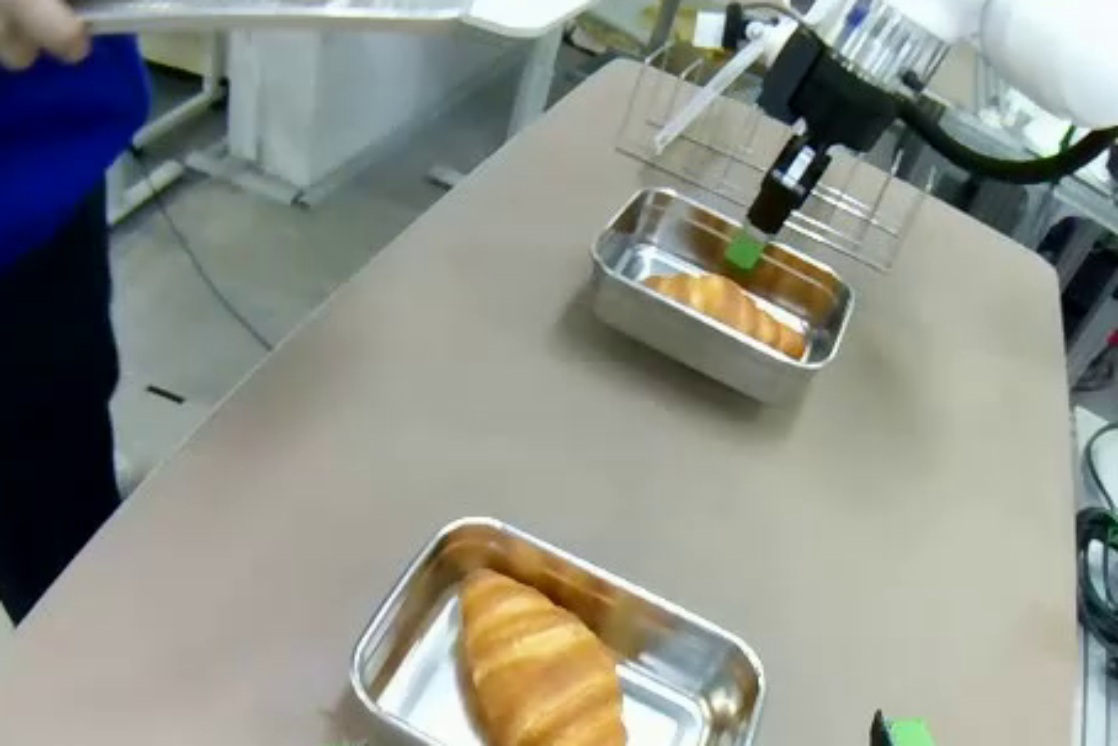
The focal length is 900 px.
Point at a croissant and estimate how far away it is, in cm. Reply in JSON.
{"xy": [542, 688], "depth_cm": 42.0}
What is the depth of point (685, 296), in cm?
64.6
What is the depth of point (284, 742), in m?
0.41
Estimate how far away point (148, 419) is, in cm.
159.0
